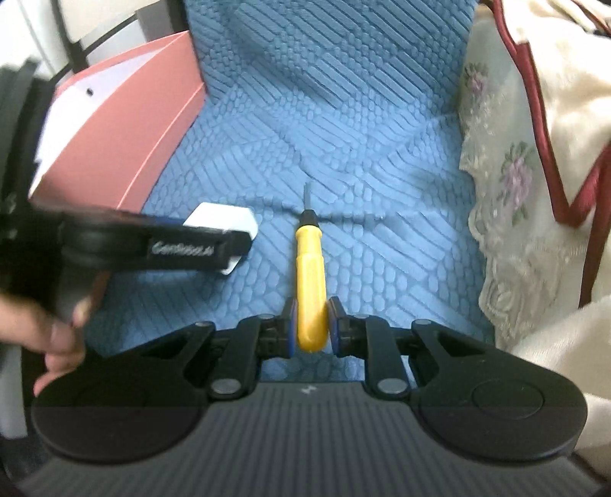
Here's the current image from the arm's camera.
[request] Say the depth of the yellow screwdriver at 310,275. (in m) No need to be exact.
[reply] About 0.15 metres.
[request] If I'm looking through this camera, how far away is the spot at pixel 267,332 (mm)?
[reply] About 93 millimetres.
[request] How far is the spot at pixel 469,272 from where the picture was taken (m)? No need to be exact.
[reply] About 0.20 metres.
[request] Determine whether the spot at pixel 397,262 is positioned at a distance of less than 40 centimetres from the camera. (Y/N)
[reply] Y.
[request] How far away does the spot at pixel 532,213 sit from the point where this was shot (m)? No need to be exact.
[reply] About 0.14 metres.
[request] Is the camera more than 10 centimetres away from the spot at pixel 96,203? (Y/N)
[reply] Y.
